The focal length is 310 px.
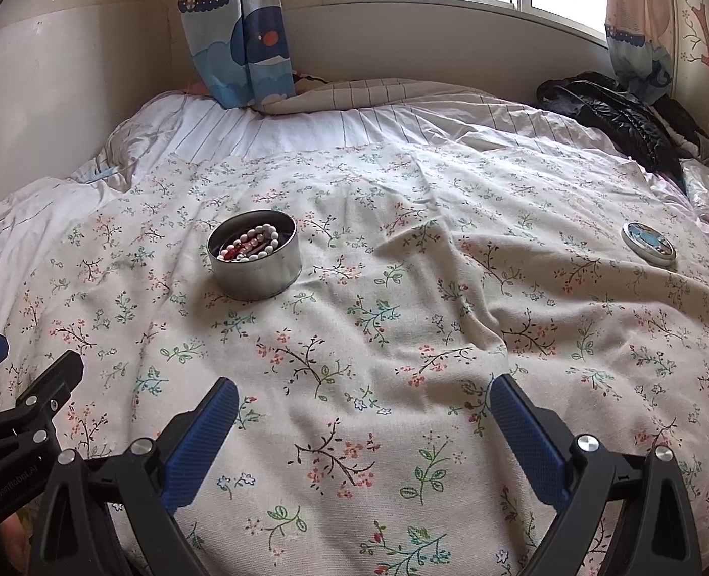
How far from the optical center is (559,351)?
0.23 meters

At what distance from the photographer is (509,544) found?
0.368ft

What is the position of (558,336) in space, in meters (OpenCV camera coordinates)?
(0.181, 0.043, 0.231)

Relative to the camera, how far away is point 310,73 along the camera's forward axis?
94.3 cm

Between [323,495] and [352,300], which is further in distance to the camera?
[352,300]

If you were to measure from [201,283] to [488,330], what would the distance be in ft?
0.96

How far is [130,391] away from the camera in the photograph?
0.21 meters

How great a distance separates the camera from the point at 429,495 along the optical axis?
14.2cm

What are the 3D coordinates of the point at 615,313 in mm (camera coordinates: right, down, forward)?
(248, 22, 218)

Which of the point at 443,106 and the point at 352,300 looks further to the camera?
the point at 443,106

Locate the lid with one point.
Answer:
(649, 249)

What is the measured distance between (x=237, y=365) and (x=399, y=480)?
0.515 ft

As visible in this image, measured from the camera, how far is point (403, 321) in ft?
0.86

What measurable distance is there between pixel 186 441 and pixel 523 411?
10.4 centimetres

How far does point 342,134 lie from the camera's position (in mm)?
684

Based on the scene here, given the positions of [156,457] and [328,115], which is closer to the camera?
[156,457]

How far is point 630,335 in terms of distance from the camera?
0.20 m

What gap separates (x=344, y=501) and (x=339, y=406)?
0.228 feet
